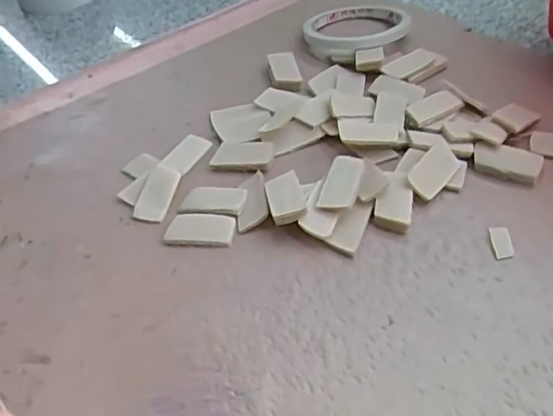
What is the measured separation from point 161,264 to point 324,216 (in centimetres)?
10.5

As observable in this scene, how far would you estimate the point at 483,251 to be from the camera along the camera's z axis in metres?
0.32

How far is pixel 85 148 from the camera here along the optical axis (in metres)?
0.43

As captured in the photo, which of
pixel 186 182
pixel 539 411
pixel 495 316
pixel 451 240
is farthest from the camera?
pixel 186 182

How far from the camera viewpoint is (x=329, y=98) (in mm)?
404

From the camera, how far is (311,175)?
379mm

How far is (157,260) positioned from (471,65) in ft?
0.99

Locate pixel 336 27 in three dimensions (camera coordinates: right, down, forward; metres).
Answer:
(0.057, -0.171, 0.506)

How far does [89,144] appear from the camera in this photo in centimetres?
43.1

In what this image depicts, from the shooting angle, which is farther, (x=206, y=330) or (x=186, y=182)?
(x=186, y=182)

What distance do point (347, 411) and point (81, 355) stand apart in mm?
148

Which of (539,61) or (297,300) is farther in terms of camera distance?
(539,61)

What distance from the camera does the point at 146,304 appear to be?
0.31 m

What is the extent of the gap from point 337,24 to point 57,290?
0.34 meters

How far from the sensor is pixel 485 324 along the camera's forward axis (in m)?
0.28

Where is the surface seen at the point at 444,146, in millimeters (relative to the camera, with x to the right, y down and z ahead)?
(112, -41, 358)

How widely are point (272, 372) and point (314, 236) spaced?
85 millimetres

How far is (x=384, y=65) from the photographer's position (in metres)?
0.43

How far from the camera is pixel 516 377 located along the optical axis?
263 millimetres

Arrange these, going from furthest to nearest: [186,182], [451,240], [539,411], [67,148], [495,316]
[67,148] → [186,182] → [451,240] → [495,316] → [539,411]

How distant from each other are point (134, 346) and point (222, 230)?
8.9 cm

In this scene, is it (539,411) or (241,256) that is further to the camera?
(241,256)

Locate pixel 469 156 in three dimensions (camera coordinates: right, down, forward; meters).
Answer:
(0.129, -0.034, 0.357)
